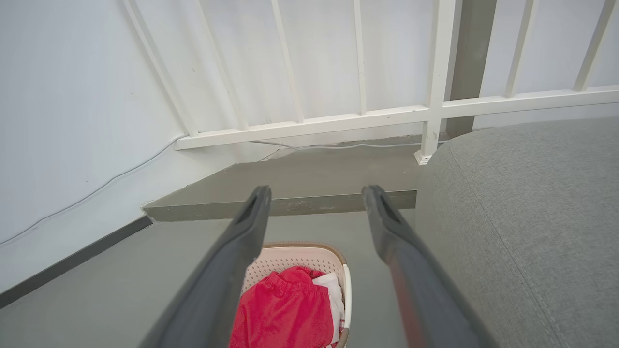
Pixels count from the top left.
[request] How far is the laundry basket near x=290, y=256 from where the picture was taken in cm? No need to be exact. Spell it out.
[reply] fifty-three centimetres
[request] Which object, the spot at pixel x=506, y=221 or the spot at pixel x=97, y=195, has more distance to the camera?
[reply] the spot at pixel x=97, y=195
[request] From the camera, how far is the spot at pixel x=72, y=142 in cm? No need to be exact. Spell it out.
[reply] sixty-seven centimetres
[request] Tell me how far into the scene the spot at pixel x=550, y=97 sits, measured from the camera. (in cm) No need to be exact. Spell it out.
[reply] sixty-one centimetres
